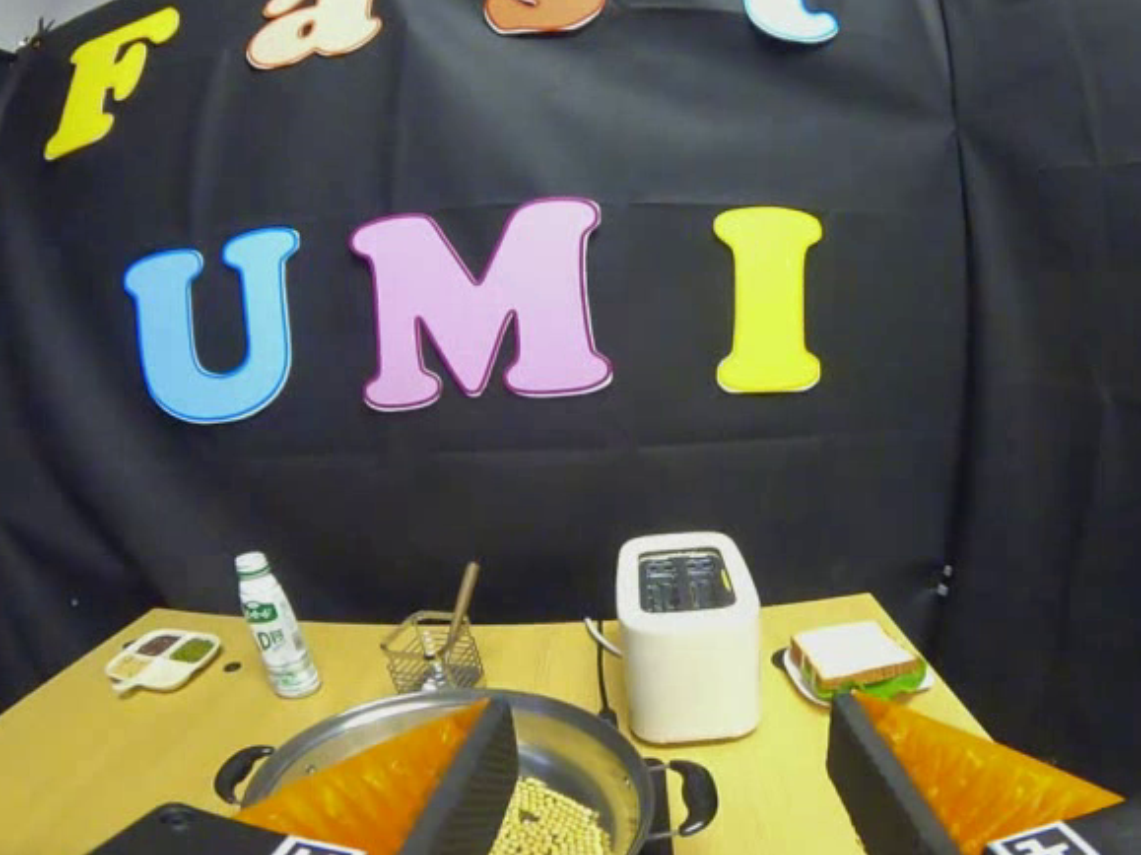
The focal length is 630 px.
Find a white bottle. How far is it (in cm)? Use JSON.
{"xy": [274, 627], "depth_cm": 59.7}
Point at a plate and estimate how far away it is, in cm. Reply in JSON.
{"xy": [806, 680], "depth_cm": 60.2}
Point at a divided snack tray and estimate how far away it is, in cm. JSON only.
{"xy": [164, 660], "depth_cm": 61.9}
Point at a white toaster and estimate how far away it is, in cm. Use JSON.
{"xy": [690, 631], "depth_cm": 50.7}
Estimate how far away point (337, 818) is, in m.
0.08
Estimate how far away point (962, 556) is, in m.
1.04
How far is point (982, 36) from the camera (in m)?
0.86
